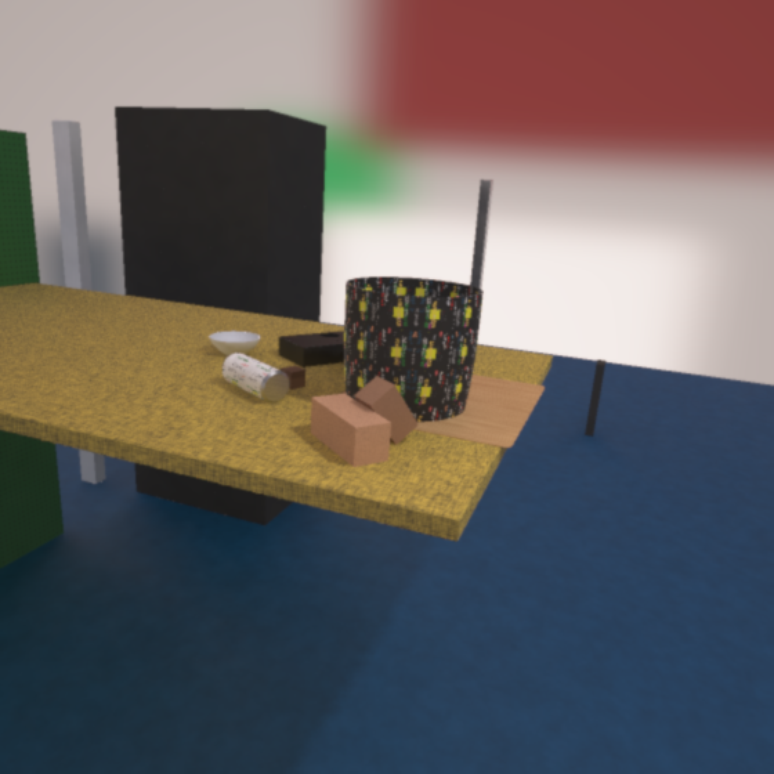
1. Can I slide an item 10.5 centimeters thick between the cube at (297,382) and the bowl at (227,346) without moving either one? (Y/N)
Y.
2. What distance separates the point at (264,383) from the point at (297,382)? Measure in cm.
11.0
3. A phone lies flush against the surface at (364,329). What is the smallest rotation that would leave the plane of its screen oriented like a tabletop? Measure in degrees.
89
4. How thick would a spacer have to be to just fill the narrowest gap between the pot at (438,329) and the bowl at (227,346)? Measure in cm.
26.6
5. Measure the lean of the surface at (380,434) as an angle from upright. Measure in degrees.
0
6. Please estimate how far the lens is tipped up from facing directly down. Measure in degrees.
73
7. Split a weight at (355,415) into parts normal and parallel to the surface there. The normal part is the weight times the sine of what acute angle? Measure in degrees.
90
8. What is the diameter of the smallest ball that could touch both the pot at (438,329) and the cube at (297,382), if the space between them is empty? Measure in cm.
7.9
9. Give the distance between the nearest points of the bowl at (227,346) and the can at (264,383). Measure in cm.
13.9
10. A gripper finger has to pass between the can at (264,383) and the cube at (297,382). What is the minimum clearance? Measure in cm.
3.0
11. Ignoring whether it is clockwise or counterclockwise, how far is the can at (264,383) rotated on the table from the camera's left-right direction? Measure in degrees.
49
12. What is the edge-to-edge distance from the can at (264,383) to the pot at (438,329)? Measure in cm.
8.9
